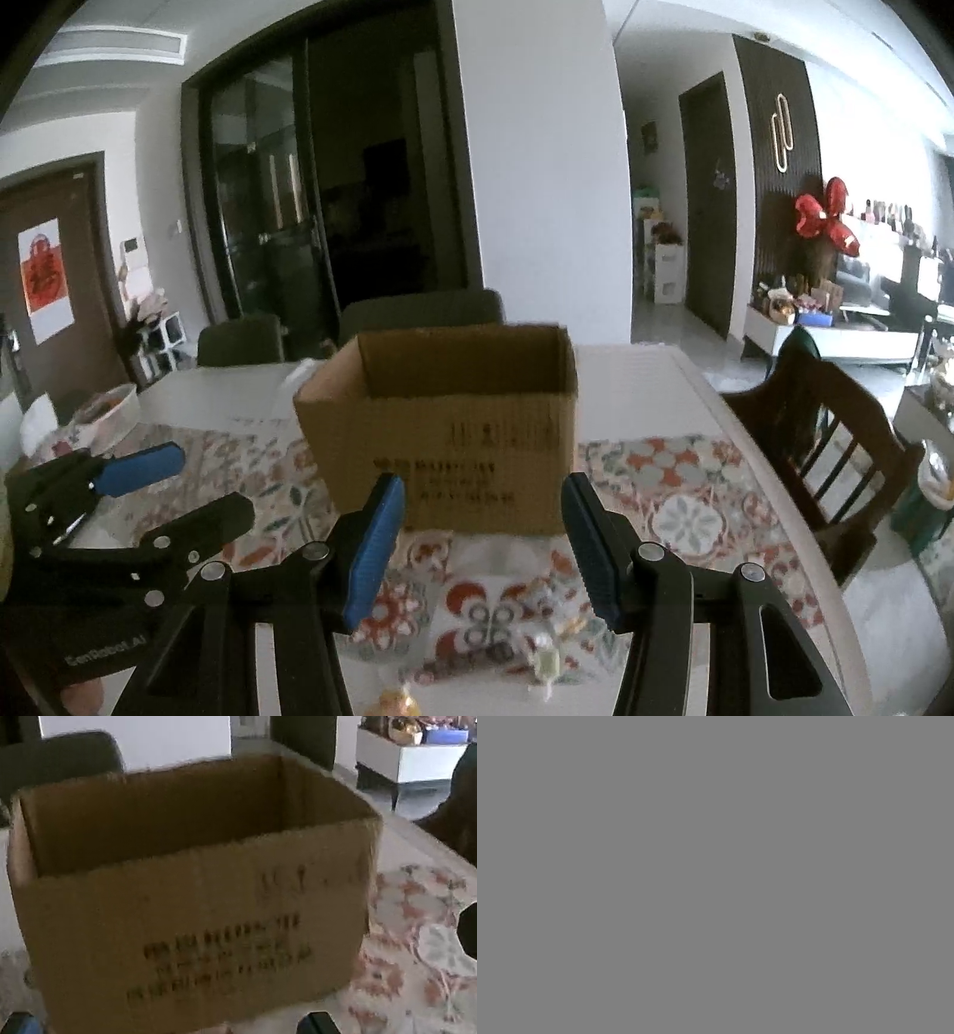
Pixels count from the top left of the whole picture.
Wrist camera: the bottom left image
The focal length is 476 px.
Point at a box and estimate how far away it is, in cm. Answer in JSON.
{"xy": [196, 905], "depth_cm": 27.5}
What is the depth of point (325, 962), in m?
0.334
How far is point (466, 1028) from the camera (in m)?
0.311
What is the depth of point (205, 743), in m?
1.484
